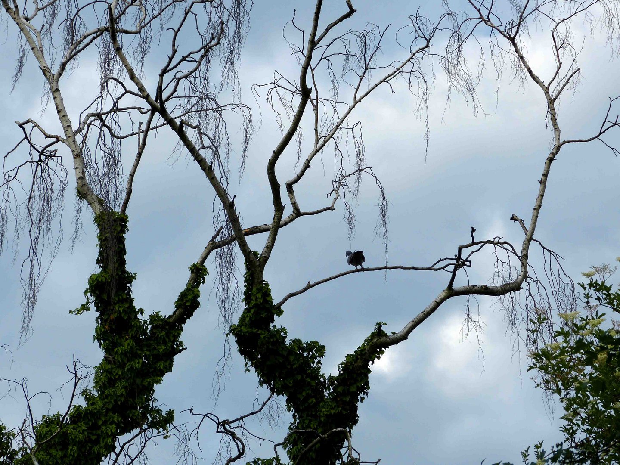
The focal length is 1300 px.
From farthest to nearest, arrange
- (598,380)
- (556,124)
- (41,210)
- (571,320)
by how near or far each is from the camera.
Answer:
(556,124) → (41,210) → (571,320) → (598,380)

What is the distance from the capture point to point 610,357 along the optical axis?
25.8 ft

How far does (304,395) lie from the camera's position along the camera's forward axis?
14.4 metres

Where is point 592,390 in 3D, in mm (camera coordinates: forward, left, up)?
(7707, -1680, -938)

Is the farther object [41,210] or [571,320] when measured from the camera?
[41,210]

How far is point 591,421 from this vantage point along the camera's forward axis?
9.20 meters

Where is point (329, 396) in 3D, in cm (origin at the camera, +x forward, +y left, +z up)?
(1471, -22, -186)

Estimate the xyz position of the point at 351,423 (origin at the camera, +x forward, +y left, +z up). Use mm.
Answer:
(14641, -474, -2161)

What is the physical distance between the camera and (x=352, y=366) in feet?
48.6

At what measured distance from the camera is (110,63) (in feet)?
45.3

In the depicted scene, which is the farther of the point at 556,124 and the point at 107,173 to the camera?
the point at 556,124

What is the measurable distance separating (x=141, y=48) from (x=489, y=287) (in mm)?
4784

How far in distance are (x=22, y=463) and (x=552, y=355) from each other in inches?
248

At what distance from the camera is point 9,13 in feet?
52.9

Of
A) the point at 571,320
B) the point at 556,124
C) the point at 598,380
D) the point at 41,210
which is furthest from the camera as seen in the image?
the point at 556,124

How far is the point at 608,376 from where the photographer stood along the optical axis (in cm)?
787

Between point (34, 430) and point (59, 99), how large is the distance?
4.65 metres

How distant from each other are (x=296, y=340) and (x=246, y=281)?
3.01 ft

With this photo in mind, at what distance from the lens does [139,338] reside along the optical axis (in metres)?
14.9

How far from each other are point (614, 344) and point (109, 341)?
7.91 m

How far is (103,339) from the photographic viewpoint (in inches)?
576

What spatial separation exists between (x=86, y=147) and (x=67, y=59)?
161 centimetres

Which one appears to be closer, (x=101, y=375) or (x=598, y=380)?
(x=598, y=380)
